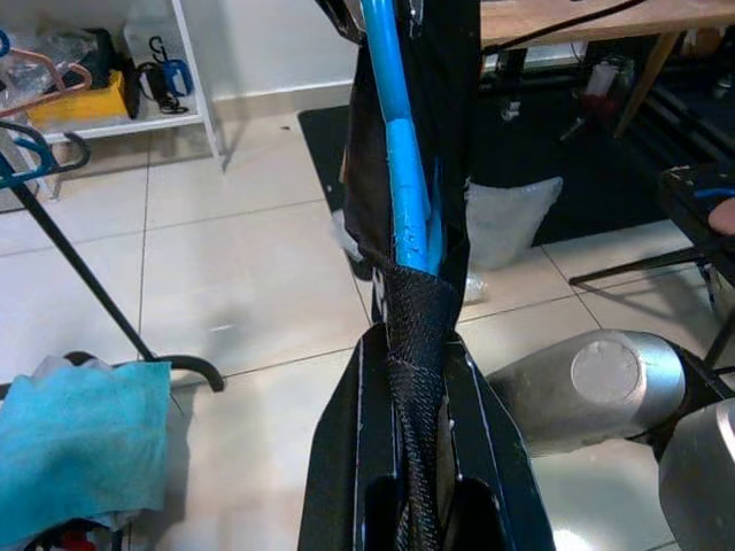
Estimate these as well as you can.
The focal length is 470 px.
Question: So how far away from us is point column 144, row 310 in this picture?
(a) 24.0 centimeters
(b) 108.6 centimeters
(c) 51.1 centimeters
(d) 231.0 centimeters
Answer: b

Question: Range to point column 343, row 268?
(a) 122.8 centimeters
(b) 74.9 centimeters
Answer: a

Question: Point column 567, row 308: more than 70 centimeters from the lens or not?
(a) No
(b) Yes
Answer: b

Question: How far do you reckon point column 144, row 310 is from point column 595, row 533?
(a) 104.0 centimeters
(b) 222.6 centimeters
Answer: a

Question: Does the camera see point column 595, row 533 from a shorter distance than point column 469, row 72?
(a) No
(b) Yes
Answer: a

Question: Looking at this photo, is point column 326, row 524 or point column 439, row 84 farther from where the picture was taken?
(a) point column 439, row 84
(b) point column 326, row 524
Answer: a

